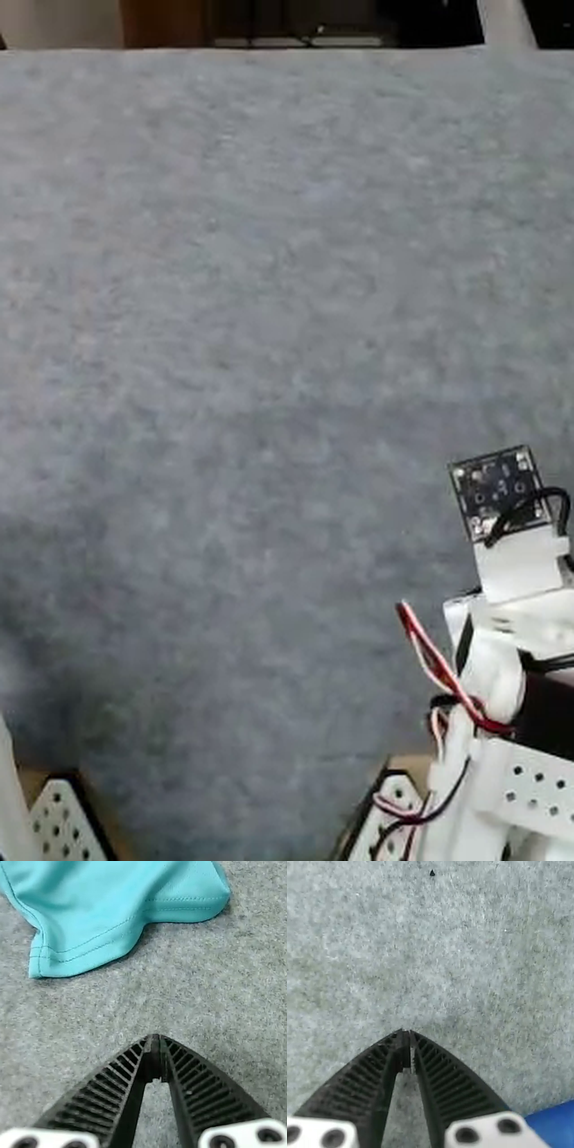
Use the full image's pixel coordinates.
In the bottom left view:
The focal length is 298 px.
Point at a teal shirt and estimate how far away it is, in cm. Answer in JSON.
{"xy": [114, 891], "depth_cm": 19.4}
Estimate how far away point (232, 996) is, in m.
0.18
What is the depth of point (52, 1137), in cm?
7.2
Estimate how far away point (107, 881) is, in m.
0.19
